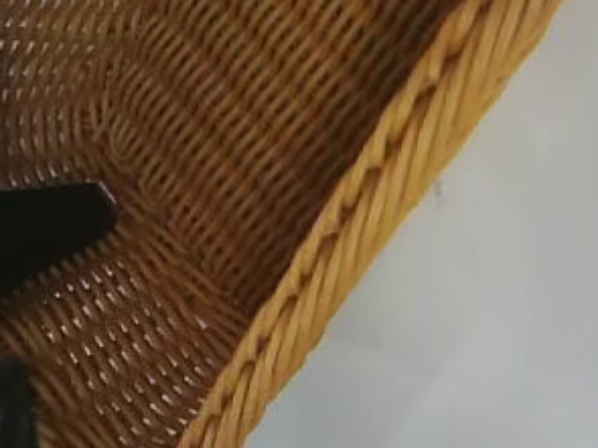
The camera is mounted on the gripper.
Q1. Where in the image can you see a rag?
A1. Can't see any rag

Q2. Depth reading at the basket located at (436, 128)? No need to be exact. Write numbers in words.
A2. Twenty-two centimetres

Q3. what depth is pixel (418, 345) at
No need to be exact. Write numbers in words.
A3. Thirty-three centimetres

